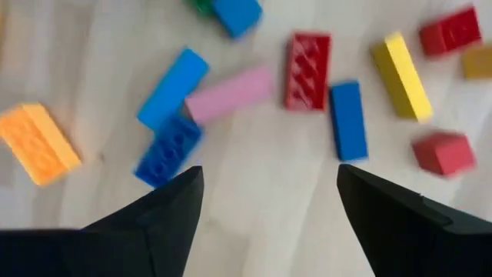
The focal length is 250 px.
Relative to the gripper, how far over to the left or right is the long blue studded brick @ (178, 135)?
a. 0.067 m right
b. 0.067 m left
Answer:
b. 0.067 m left
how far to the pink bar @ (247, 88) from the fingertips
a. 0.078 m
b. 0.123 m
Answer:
b. 0.123 m
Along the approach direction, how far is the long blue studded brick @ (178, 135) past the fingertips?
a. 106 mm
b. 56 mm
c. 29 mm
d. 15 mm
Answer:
a. 106 mm
